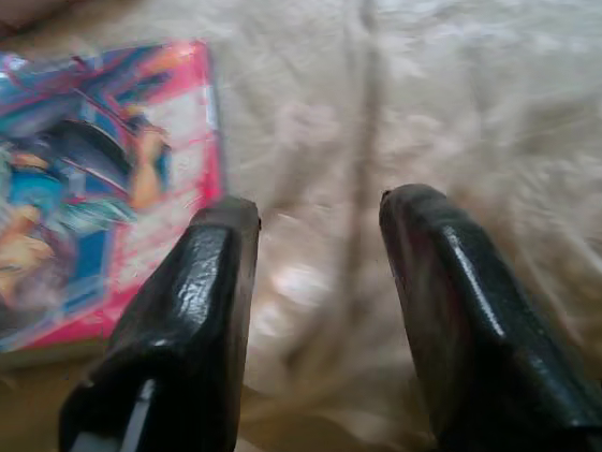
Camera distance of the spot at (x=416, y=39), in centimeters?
29.3 cm
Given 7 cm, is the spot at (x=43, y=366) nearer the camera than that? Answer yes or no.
No
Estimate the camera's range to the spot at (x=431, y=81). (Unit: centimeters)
26.3 cm
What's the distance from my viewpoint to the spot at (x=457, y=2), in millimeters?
325 mm
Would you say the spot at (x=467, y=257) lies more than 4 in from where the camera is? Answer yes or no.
No
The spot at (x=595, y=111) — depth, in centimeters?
24.8 cm
